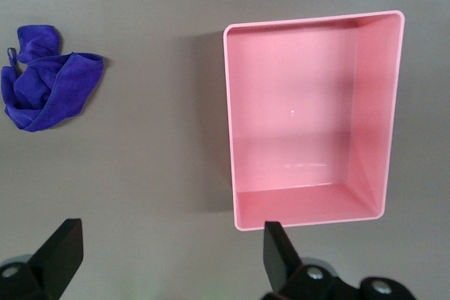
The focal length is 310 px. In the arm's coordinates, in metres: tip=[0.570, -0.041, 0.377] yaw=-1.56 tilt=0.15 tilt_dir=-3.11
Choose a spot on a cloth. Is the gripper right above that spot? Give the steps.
Cloth: at (45, 95)
Spot straight below the gripper: (187, 91)
Offset right in the image ≈ -0.231 m
Offset up in the image ≈ 0.002 m
Image right, in the arm's axes = (cos(yaw), sin(yaw)) = (cos(-1.56), sin(-1.56)) = (0.011, -1.000)
Image up, in the arm's axes = (-sin(yaw), cos(yaw)) = (1.000, 0.011)
Move = offset right * image right + offset up * image up = -0.231 * (0.011, -1.000) + 0.002 * (1.000, 0.011) = (-0.001, 0.231) m
Target = tip + move = (0.570, -0.041) + (-0.001, 0.231) = (0.569, 0.190) m
Length of the move = sqrt((-0.001)^2 + 0.231^2) = 0.231 m
Lined up (within 0.02 m)? 0.231 >= 0.02, so no
